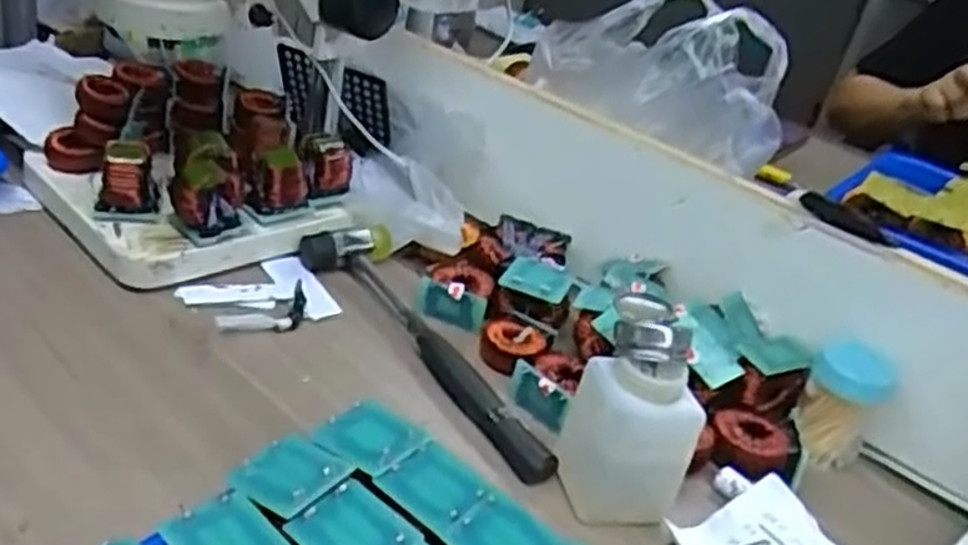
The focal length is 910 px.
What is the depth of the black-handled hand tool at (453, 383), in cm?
62.1
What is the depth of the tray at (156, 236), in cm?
72.2
